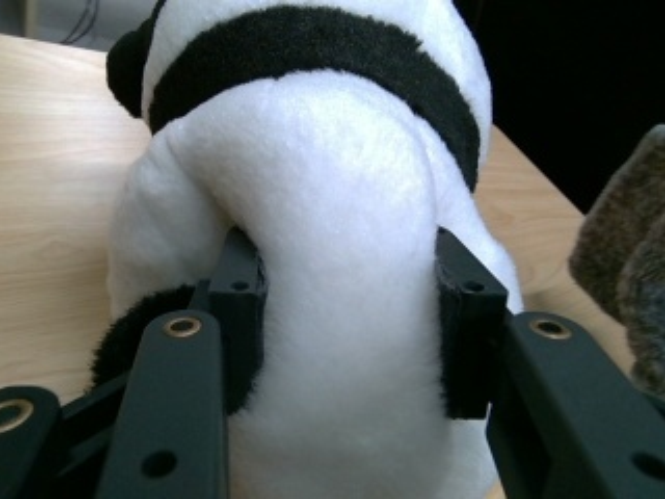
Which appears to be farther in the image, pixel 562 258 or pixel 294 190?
pixel 562 258

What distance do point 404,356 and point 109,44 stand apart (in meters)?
1.712

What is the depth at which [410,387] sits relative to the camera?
3.50 inches

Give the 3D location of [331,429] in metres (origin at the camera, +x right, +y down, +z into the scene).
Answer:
(0.000, 0.035, 0.087)

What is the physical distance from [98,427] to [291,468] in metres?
0.038

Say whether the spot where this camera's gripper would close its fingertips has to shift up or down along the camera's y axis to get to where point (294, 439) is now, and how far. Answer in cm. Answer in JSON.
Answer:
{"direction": "down", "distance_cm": 3.5}

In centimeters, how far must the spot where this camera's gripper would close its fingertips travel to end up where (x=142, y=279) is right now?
5.0

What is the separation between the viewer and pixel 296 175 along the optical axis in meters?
0.088

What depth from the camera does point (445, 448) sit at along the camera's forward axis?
0.091 meters

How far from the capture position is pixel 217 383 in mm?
61

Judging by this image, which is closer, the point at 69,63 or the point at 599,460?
the point at 599,460

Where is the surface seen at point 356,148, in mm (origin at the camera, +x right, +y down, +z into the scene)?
(4, -20, 90)

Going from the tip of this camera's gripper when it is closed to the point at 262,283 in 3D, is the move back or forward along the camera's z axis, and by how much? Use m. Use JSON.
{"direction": "back", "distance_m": 0.024}

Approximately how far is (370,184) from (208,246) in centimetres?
4.4

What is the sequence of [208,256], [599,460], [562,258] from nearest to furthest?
[599,460] → [208,256] → [562,258]

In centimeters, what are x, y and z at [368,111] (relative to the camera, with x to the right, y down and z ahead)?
(0.7, -2.8, 9.3)

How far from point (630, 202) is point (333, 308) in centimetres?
26.4

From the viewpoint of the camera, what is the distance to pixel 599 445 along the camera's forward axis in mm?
54

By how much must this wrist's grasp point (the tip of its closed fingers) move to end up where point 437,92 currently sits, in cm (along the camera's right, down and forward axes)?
(2.9, -4.5, 1.3)

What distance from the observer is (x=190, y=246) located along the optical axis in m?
0.108

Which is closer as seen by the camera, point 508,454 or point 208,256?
point 508,454

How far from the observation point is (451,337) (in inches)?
3.39

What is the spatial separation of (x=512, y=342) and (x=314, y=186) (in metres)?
0.044

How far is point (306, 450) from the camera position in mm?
87

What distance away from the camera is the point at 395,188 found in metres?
0.091

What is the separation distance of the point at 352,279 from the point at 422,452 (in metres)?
0.037

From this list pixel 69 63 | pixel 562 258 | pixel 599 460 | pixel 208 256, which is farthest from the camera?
pixel 562 258
